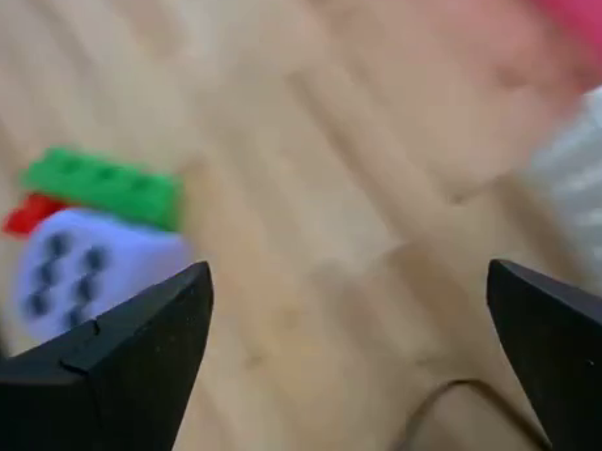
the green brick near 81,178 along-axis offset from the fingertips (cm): 21.6
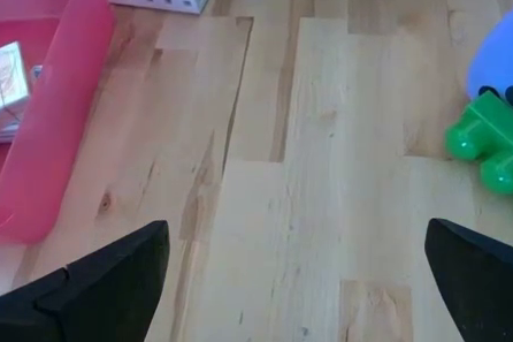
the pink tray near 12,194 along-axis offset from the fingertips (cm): 10.5
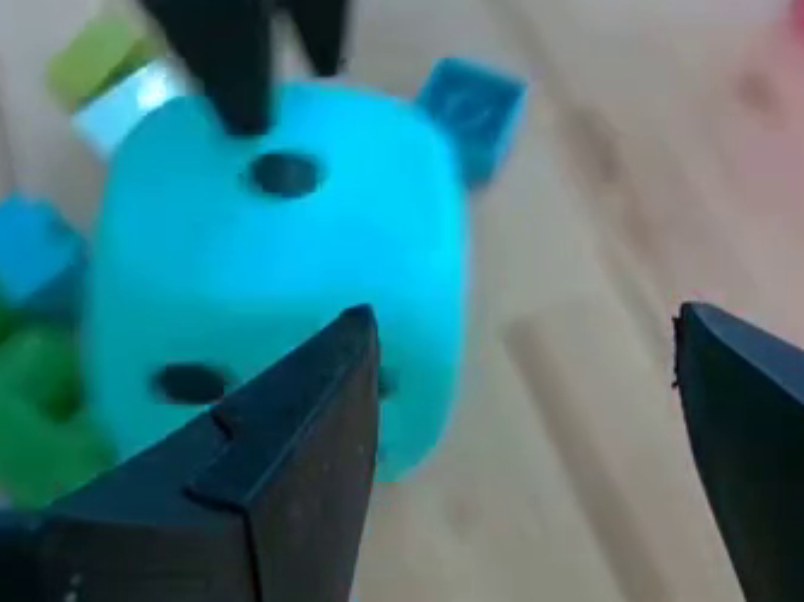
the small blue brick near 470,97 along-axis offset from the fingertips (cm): 16.7
